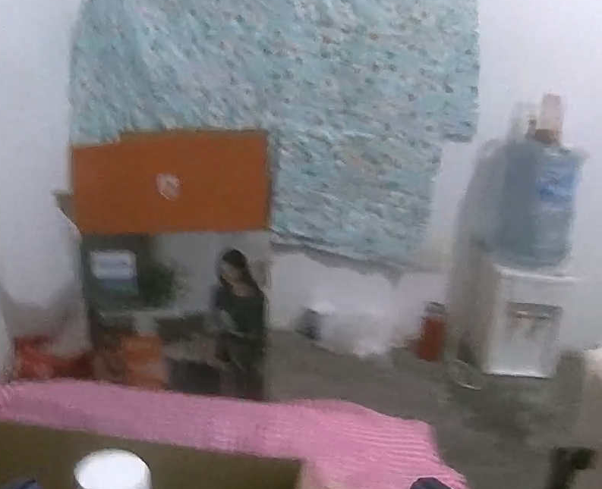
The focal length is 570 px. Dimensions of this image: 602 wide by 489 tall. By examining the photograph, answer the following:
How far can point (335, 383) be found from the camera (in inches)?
65.85

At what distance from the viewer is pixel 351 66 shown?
1.781 m

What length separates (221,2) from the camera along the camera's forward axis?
1.750 meters

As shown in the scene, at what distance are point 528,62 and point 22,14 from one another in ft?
5.161

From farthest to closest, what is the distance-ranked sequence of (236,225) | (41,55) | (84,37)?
(84,37), (41,55), (236,225)

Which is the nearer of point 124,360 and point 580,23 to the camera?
point 124,360

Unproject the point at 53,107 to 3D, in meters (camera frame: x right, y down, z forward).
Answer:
(-0.793, -0.482, 1.728)

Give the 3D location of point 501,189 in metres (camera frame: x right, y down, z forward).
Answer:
(0.653, -0.198, 1.785)

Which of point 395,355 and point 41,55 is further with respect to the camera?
point 395,355

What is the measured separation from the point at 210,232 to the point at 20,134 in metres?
0.751

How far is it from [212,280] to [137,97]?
875 mm

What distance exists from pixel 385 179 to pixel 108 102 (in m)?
0.963

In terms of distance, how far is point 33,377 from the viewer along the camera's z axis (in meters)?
1.406

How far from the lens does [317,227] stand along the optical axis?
1915 millimetres

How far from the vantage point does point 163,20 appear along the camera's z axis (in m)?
1.770

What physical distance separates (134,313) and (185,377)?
204 millimetres

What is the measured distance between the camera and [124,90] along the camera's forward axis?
1834 mm

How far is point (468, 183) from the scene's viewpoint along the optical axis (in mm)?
1847

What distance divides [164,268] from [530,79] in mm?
1318

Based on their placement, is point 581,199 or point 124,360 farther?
point 581,199

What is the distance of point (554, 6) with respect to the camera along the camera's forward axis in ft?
5.454

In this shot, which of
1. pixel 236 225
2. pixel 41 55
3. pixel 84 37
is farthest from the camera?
pixel 84 37

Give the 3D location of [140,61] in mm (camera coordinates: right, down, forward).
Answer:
(-514, -635, 1805)
